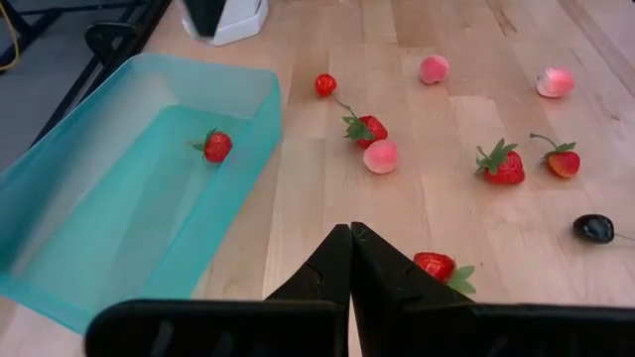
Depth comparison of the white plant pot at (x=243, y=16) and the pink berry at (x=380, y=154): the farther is the white plant pot.
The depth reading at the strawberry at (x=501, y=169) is 11in.
